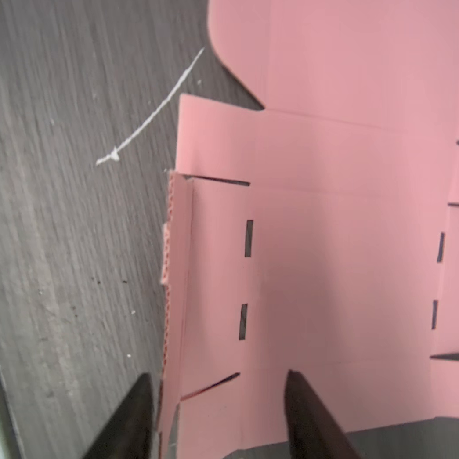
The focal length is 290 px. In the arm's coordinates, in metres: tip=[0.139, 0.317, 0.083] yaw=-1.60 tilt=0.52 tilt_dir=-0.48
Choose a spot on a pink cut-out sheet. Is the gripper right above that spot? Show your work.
Pink cut-out sheet: at (370, 48)
Going straight down, the gripper lands at: (188, 317)
Error right in the image ≈ 0.114 m
Error up in the image ≈ 0.148 m
Image right, in the arm's axes = (cos(yaw), sin(yaw)) = (cos(-1.60), sin(-1.60)) = (-0.029, -1.000)
Image up, in the arm's axes = (-sin(yaw), cos(yaw)) = (1.000, -0.029)
Move = error right · image right + error up · image up = 0.114 · (-0.029, -1.000) + 0.148 · (1.000, -0.029) = (0.145, -0.118) m
New position = tip + move = (0.139, 0.317) + (0.145, -0.118) = (0.284, 0.199) m
Distance to move = √(0.145² + (-0.118)²) = 0.187 m
Lined up (within 0.02 m)? 0.187 ≥ 0.02, so no
